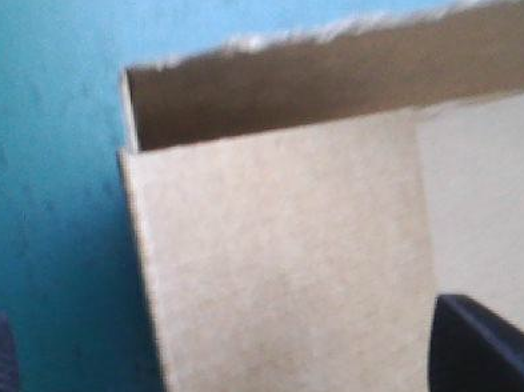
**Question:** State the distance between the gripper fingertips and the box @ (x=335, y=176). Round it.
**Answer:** roughly 7 centimeters

